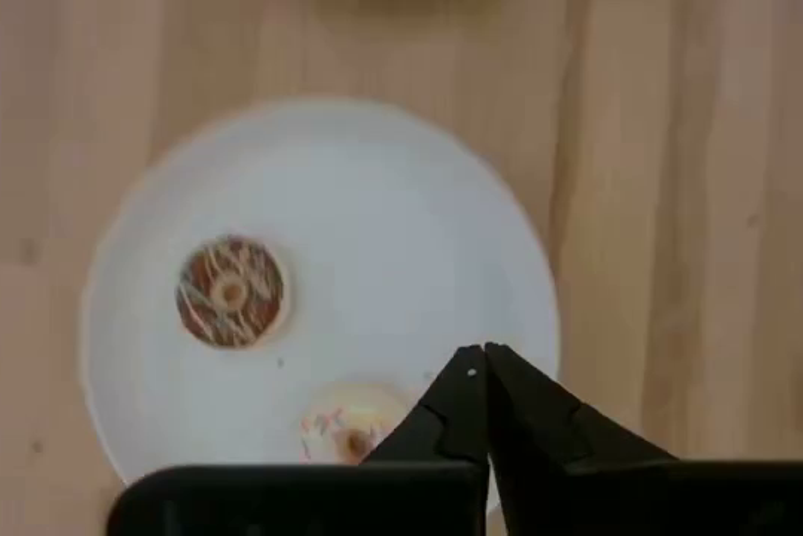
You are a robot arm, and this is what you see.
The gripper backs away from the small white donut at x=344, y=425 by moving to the right.
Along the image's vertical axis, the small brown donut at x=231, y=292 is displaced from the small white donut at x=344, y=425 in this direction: up.
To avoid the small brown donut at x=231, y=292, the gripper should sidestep right.
